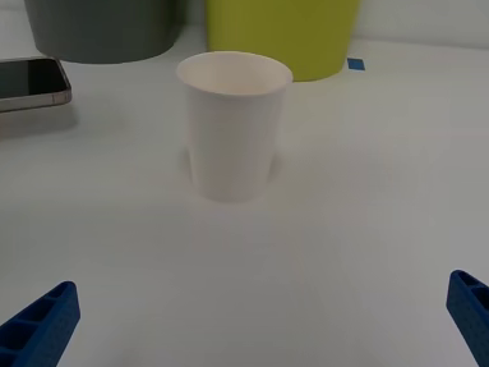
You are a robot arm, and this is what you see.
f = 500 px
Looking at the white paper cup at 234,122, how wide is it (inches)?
About 2.2 in, judging by the image.
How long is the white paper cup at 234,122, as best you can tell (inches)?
4.0 in or so.
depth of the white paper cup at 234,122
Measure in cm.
It's 29.0 cm away.
